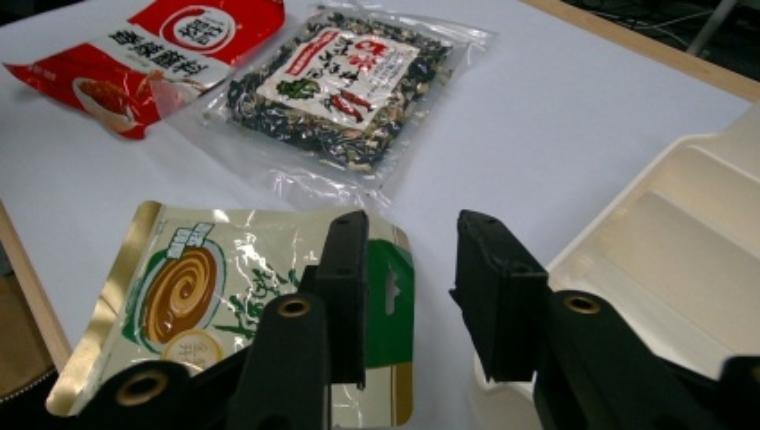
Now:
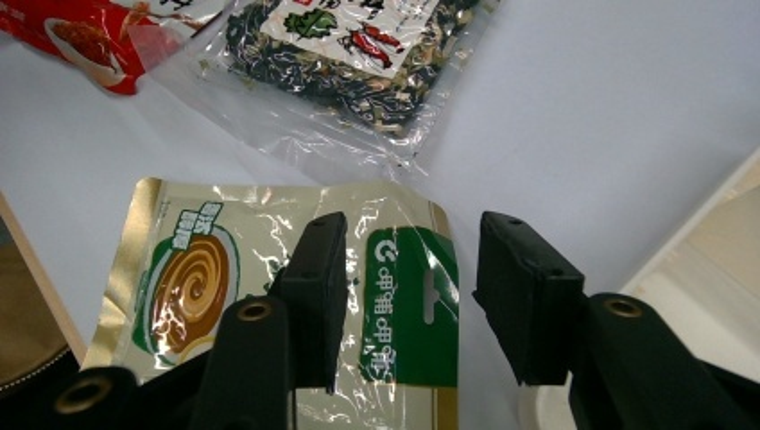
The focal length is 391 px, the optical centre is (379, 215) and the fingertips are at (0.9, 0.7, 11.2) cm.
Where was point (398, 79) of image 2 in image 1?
[368, 131]
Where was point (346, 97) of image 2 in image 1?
[325, 143]
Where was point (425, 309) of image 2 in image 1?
[387, 303]
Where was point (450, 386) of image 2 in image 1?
[406, 362]
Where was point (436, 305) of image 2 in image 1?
[396, 299]
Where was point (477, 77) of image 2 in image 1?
[433, 132]
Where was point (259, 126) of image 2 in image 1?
[250, 162]
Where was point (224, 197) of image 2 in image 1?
[215, 219]
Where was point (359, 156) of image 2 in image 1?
[334, 187]
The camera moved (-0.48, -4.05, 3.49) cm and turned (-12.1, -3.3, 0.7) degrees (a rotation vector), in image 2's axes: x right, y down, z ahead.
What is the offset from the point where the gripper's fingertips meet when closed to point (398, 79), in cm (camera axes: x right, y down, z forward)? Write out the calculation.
In image 1: (368, 131)
Lens distortion: small
Without the rotation = (368, 131) rotated by (12.1, 3.3, -0.7) degrees = (389, 39)
Disparity in y = 39 - 79 = -40 px
Pixels from centre = 39 - 215 = -176 px
Depth = (focal length * move down - pixels from centre * move ahead) / disparity = (391 * (-4.05) - (-176) * 3.49) / (-40) = (-1583.55 - (-614.24)) / (-40) = -969.31 / (-40) = 24.2 cm
Right of the camera = (x - centre x) * depth / focal length = (398 - 379) * 24.2 / 391 = 1.2 cm
Down from the camera = (y - centre y) * depth / focal length = (79 - 215) * 24.2 / 391 = -8.4 cm
Offset = (right, down, depth) - fingertips = (1.2, -8.4, 24.2) - (0.9, 0.7, 11.2) = (0.3, -9.1, 13.0) cm
If I closed now, would that point be between the fingertips? no
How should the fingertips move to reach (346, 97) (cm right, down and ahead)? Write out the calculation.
In image 1: (325, 143)
Lens distortion: small
Without the rotation = (325, 143) rotated by (12.1, 3.3, -0.7) degrees = (344, 54)
Disparity in y = 54 - 97 = -43 px
Pixels from centre = 54 - 215 = -161 px
Depth = (focal length * move down - pixels from centre * move ahead) / disparity = (391 * (-4.05) - (-161) * 3.49) / (-43) = (-1583.55 - (-561.89)) / (-43) = -1021.66 / (-43) = 23.8 cm
Right of the camera = (x - centre x) * depth / focal length = (346 - 379) * 23.8 / 391 = -2.0 cm
Down from the camera = (y - centre y) * depth / focal length = (97 - 215) * 23.8 / 391 = -7.2 cm
Offset = (right, down, depth) - fingertips = (-2.0, -7.2, 23.8) - (0.9, 0.7, 11.2) = (-2.9, -7.9, 12.6) cm
If I closed now, would that point be between the fingertips? no
